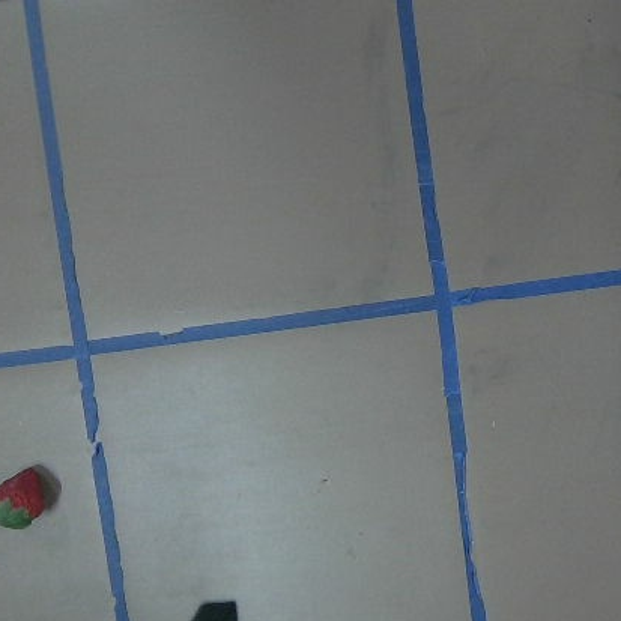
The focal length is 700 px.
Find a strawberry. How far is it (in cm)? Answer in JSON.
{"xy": [20, 496], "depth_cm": 45.2}
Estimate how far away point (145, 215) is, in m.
0.459
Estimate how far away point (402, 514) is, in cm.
46.9
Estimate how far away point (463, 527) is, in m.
0.468
